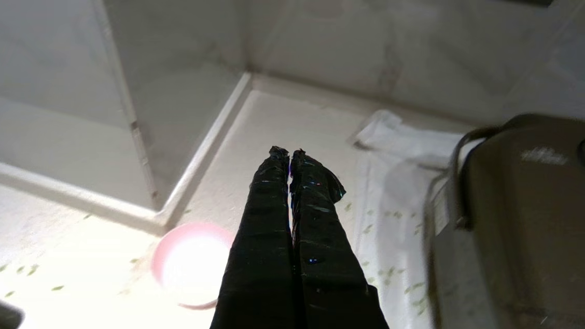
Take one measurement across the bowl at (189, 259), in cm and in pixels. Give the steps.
Actual span ≈ 11.2 cm
Edges: (177, 303), (200, 222)
Span in pixels = sqrt((200 - 177)^2 + (303 - 222)^2) = 84 px
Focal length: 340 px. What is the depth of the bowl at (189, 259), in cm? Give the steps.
Depth = focal length * actual span / span in pixels = 340 * 11.2 / 84 = 45.3 cm
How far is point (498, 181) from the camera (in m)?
0.37
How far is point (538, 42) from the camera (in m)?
0.55
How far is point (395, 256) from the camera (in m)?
0.52
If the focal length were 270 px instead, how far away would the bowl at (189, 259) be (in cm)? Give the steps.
Depth = focal length * actual span / span in pixels = 270 * 11.2 / 84 = 36.0 cm
